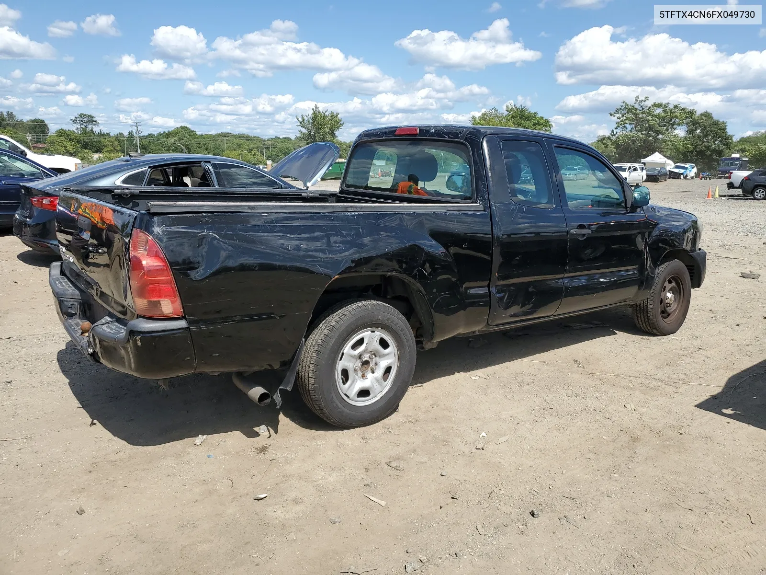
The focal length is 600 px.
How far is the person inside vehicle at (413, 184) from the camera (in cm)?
482.4
